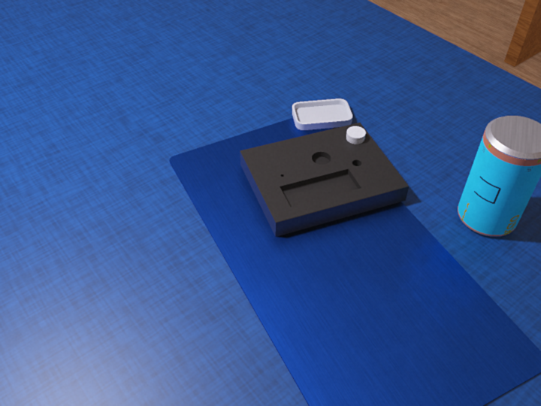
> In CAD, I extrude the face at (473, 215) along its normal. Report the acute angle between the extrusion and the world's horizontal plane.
around 0 degrees
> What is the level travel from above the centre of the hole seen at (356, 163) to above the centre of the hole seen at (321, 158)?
around 43 mm
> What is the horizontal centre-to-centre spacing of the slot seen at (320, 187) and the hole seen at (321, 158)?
around 50 mm
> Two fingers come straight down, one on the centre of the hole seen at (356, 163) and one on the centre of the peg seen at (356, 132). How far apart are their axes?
around 46 mm
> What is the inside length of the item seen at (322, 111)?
around 72 mm
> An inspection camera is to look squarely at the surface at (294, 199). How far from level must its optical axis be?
around 90 degrees
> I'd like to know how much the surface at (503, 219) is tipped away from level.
around 90 degrees
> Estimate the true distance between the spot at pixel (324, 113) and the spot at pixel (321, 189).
around 163 mm
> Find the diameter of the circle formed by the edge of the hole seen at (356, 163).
around 11 mm
